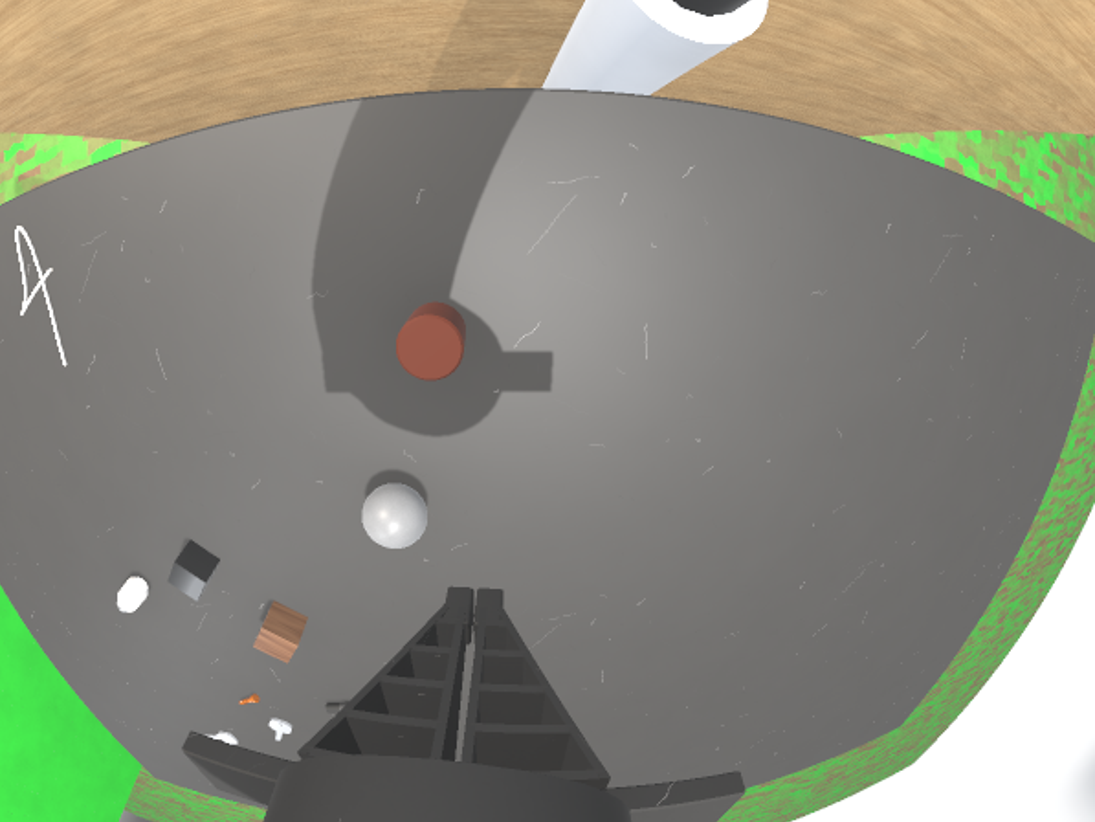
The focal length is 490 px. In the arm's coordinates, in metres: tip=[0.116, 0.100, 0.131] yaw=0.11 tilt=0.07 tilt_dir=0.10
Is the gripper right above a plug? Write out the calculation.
Plug: pixel (132, 595)
Where the gripper would land: (478, 401)
Offset right in the picture ≈ -0.303 m
Offset up in the picture ≈ -0.171 m
Picture right, in the arm's axes = (cos(yaw), sin(yaw)) = (cos(0.11), sin(0.11)) = (0.994, 0.110)
Picture up, in the arm's axes = (-sin(yaw), cos(yaw)) = (-0.110, 0.994)
Move = offset right × picture right + offset up × picture up = -0.303 × (0.994, 0.110) + (-0.171) × (-0.110, 0.994) = (-0.282, -0.203) m
New position = tip + move = (0.116, 0.100) + (-0.282, -0.203) = (-0.166, -0.103) m
Length of the move = √((-0.282)² + (-0.203)²) = 0.347 m
Lined up (within 0.02 m)? 0.347 ≥ 0.02, so no
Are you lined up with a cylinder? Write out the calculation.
Cylinder: pixel (431, 342)
Where the gripper would land: (478, 401)
Offset right in the picture ≈ -0.022 m
Offset up in the picture ≈ 0.045 m
Picture right, in the arm's axes = (cos(yaw), sin(yaw)) = (cos(0.11), sin(0.11)) = (0.994, 0.110)
Picture up, in the arm's axes = (-sin(yaw), cos(yaw)) = (-0.110, 0.994)
Move = offset right × picture right + offset up × picture up = -0.022 × (0.994, 0.110) + 0.045 × (-0.110, 0.994) = (-0.027, 0.042) m
New position = tip + move = (0.116, 0.100) + (-0.027, 0.042) = (0.089, 0.142) m
Length of the move = √((-0.027)² + 0.042²) = 0.050 m
Lined up (within 0.02 m)? 0.050 ≥ 0.02, so no
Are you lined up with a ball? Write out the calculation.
Ball: pixel (395, 516)
Where the gripper would land: (478, 401)
Offset right in the picture ≈ -0.047 m
Offset up in the picture ≈ -0.055 m
Picture right, in the arm's axes = (cos(yaw), sin(yaw)) = (cos(0.11), sin(0.11)) = (0.994, 0.110)
Picture up, in the arm's axes = (-sin(yaw), cos(yaw)) = (-0.110, 0.994)
Move = offset right × picture right + offset up × picture up = -0.047 × (0.994, 0.110) + (-0.055) × (-0.110, 0.994) = (-0.041, -0.060) m
New position = tip + move = (0.116, 0.100) + (-0.041, -0.060) = (0.075, 0.040) m
Length of the move = √((-0.041)² + (-0.060)²) = 0.073 m
Lined up (within 0.02 m)? 0.073 ≥ 0.02, so no
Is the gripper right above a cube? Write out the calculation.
Cube: pixel (281, 632)
Where the gripper would land: (478, 401)
Offset right in the picture ≈ -0.153 m
Offset up in the picture ≈ -0.178 m
Picture right, in the arm's axes = (cos(yaw), sin(yaw)) = (cos(0.11), sin(0.11)) = (0.994, 0.110)
Picture up, in the arm's axes = (-sin(yaw), cos(yaw)) = (-0.110, 0.994)
Move = offset right × picture right + offset up × picture up = -0.153 × (0.994, 0.110) + (-0.178) × (-0.110, 0.994) = (-0.133, -0.194) m
New position = tip + move = (0.116, 0.100) + (-0.133, -0.194) = (-0.017, -0.094) m
Length of the move = √((-0.133)² + (-0.194)²) = 0.235 m
Lined up (within 0.02 m)? 0.235 ≥ 0.02, so no
